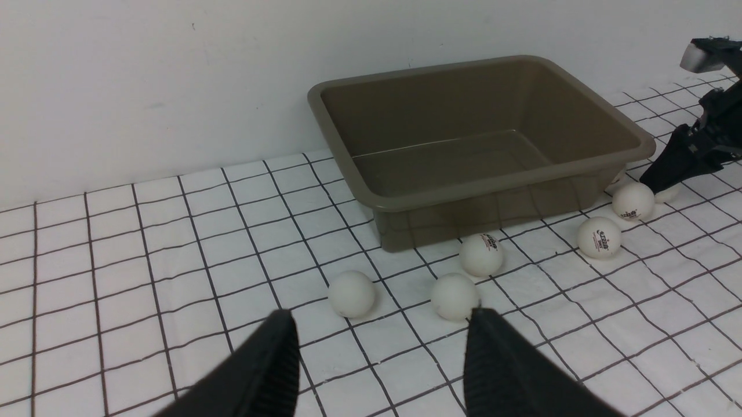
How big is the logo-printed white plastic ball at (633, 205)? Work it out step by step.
Real span ≈ 3.9 cm
Endpoints: (633, 182), (633, 220)
Span in the image = 220 - 182 = 38 px
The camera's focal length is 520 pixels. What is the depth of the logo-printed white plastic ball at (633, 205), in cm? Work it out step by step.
Distance = focal length × real span / span in the image = 520 × 3.9 / 38 = 53.4 cm
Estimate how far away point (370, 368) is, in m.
0.415
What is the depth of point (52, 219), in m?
0.533
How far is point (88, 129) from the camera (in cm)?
53.0
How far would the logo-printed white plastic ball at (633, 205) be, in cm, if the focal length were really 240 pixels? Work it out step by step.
Distance = focal length × real span / span in the image = 240 × 3.9 / 38 = 24.6 cm
